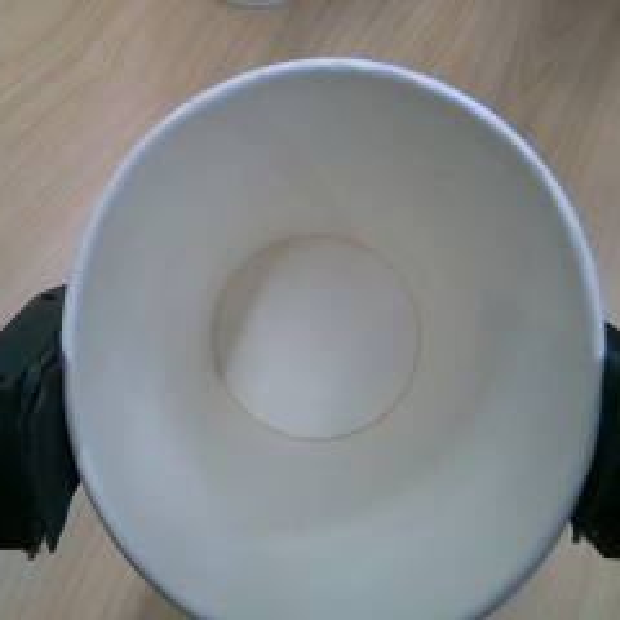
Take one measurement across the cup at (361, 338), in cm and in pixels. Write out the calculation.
Actual size: about 7.3 cm
Edges: (63, 338), (600, 338)
Size in pixels = 600 - 63 = 537 px
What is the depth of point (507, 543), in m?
0.075
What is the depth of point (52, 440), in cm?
7.7
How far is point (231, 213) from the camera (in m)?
0.102
